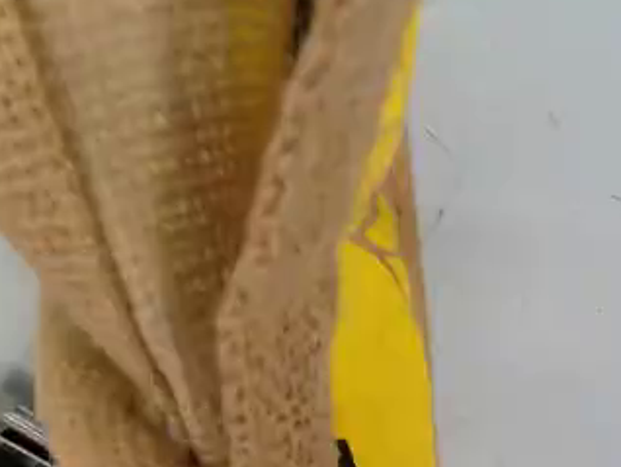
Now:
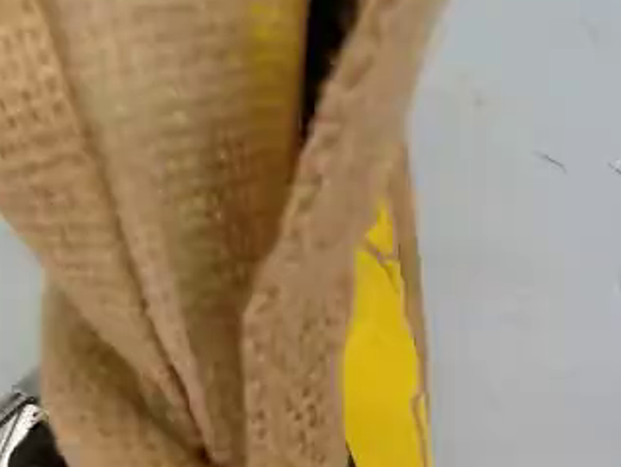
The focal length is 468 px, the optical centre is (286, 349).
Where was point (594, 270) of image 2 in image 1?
out of view
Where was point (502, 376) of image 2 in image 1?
[518, 442]
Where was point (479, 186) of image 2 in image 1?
[531, 225]
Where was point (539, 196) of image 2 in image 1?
[601, 247]
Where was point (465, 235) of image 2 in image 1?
[505, 281]
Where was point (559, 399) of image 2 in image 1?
out of view
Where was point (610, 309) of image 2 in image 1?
out of view
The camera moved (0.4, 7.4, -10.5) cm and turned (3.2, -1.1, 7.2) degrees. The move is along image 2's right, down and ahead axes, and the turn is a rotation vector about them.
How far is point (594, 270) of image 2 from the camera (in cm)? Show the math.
In image 1: out of view, so can't triangulate
Estimated depth ≈ 63.8 cm
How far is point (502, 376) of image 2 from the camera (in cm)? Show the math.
In image 1: (518, 442)
Lens distortion: small
Without the rotation = (518, 442) rotated by (-3.2, 1.1, -7.2) degrees = (544, 439)
Shift in y = 439 - 376 = 63 px
Pixels from centre = 439 - 349 = 90 px
Depth = (focal length · move down - pixels from centre · move ahead) / shift = (468 · 7.4 - 90 · (-10.5)) / 63 = (3463.2 - (-945)) / 63 = 4408.2 / 63 = 70.0 cm
